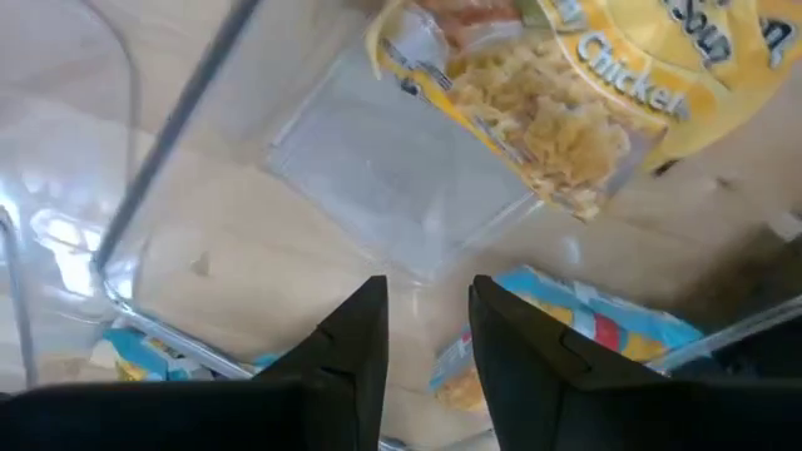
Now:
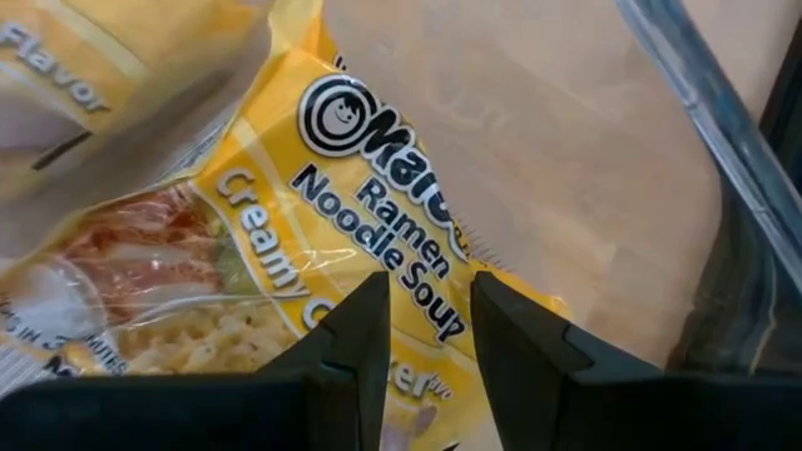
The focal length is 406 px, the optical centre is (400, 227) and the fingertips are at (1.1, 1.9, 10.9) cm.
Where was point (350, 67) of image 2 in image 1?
out of view
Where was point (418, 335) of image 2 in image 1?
[679, 63]
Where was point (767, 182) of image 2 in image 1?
out of view
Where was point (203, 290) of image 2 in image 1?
[508, 25]
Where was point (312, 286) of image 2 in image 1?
[590, 21]
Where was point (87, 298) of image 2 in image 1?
[434, 33]
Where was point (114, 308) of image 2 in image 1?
[451, 40]
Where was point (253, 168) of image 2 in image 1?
out of view
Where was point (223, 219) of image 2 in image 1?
out of view
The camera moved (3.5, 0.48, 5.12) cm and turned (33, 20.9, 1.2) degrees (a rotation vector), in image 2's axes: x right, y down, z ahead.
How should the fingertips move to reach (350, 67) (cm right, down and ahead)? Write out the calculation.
In image 1: out of view, so can't triangulate
Estimated depth ≈ 15.0 cm
Right of the camera = (x - centre x) · depth / focal length = (350 - 400) · 15.0 / 406 = -1.8 cm
Down from the camera = (y - centre y) · depth / focal length = (67 - 227) · 15.0 / 406 = -5.9 cm
Offset = (right, down, depth) - fingertips = (-1.8, -5.9, 15.0) - (1.1, 1.9, 10.9) = (-2.9, -7.8, 4.1) cm
Between the fingers? no
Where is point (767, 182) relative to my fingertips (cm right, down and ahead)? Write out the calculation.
In image 1: out of view, so can't triangulate
Estimated depth ≈ 19.6 cm
Right of the camera ≈ 17.9 cm
Down from the camera ≈ -2.2 cm
Offset = (right, down, depth) - fingertips = (17.9, -2.2, 19.6) - (1.1, 1.9, 10.9) = (16.8, -4.1, 8.7) cm
Between the fingers? no
